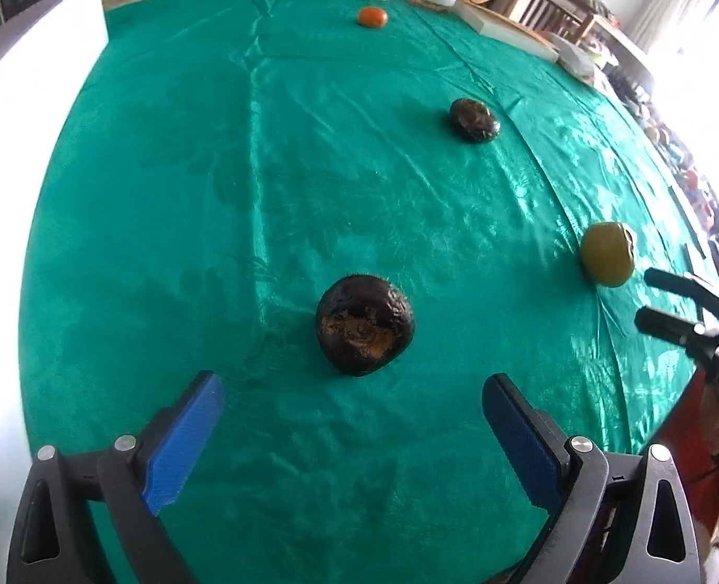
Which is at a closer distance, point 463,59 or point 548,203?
point 548,203

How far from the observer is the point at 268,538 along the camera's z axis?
0.105 m

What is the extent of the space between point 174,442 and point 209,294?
81 mm

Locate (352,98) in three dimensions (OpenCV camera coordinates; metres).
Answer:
(-0.005, -0.147, 0.214)

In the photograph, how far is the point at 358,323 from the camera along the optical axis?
12.5 cm

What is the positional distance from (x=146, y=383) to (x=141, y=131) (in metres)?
0.166

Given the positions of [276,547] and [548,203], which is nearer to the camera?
[276,547]

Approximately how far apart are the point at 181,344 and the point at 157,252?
1.98 inches

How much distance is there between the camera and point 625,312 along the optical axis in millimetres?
205

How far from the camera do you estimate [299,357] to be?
5.46 inches

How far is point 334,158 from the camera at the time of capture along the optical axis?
186 mm

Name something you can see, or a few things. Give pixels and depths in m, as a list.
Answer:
- shrivelled dark fruit (364, 324): 0.125 m

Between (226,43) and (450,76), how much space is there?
8.91 inches

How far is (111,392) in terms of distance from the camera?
4.33 inches

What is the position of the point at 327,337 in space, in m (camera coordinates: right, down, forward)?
(-0.013, 0.018, 0.126)

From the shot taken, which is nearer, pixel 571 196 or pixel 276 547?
pixel 276 547

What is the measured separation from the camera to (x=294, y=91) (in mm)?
204

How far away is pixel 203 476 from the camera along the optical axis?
0.109 m
